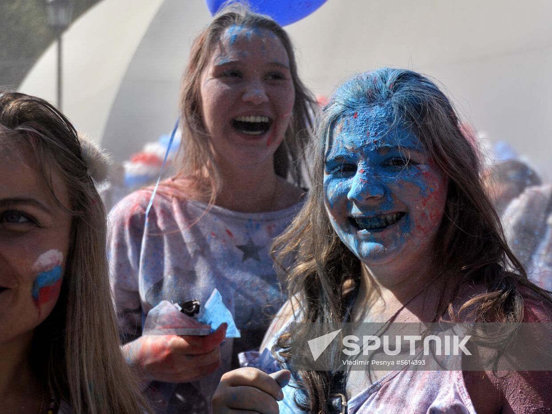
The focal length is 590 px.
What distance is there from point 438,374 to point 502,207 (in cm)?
181

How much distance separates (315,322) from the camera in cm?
156

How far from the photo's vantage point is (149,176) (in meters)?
4.45

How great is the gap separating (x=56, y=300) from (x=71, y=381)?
186 millimetres

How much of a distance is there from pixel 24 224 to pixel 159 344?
23.9 inches

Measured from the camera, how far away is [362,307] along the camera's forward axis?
153 centimetres

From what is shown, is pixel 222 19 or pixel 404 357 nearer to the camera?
pixel 404 357

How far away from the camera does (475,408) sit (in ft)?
3.97

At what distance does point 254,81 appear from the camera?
189 cm

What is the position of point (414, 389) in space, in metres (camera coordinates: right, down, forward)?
(0.30, 0.40, 1.30)

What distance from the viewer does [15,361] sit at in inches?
52.5

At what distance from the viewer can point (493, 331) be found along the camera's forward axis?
1259 mm

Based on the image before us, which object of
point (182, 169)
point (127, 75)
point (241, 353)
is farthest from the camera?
point (127, 75)

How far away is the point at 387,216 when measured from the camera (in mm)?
1383

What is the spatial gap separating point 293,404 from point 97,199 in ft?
2.29

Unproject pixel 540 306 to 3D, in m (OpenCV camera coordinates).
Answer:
(0.56, 0.21, 1.26)

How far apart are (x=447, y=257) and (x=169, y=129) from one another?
2.31 metres

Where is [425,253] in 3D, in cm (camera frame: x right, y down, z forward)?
(36, 11, 144)

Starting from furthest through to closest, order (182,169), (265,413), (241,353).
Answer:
(182,169)
(241,353)
(265,413)

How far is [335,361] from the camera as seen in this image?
4.85 ft

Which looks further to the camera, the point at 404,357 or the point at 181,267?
the point at 181,267

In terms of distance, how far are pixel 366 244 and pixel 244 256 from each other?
57 centimetres
